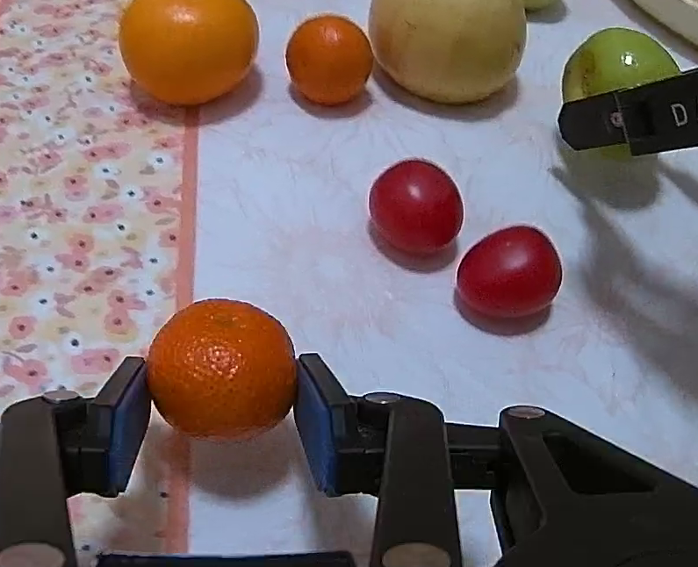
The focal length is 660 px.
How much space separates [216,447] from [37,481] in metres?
0.10

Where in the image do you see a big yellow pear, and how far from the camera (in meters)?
[446, 24], 0.247 meters

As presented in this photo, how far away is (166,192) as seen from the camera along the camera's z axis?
0.23 metres

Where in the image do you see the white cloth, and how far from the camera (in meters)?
[340, 279], 0.220 meters

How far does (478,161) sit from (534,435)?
0.18 metres

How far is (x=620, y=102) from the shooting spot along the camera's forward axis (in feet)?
0.56

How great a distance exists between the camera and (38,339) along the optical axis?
0.622 ft

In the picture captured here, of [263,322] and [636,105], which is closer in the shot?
[263,322]

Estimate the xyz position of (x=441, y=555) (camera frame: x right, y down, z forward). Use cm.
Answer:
(1.1, 3.0, 6.9)

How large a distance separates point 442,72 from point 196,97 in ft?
0.33

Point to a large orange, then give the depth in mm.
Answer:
[187, 39], 235 mm

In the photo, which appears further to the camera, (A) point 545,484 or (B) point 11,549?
(A) point 545,484

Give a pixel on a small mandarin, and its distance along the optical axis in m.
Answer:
(222, 370), 0.133 m

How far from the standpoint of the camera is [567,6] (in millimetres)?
360

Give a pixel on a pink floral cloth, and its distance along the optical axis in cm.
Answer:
[12, 227], 21.3 cm

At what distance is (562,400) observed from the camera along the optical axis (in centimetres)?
20.2

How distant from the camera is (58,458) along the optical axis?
0.08 meters

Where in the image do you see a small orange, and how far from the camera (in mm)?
[329, 59], 252 mm

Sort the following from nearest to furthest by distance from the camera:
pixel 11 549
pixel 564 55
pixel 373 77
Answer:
pixel 11 549, pixel 373 77, pixel 564 55

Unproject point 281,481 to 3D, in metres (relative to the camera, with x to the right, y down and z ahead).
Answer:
(-0.017, 0.055, 0.175)

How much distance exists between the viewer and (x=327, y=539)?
6.59 inches

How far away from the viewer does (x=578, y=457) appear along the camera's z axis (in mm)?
98

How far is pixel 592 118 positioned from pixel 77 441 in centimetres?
18.2
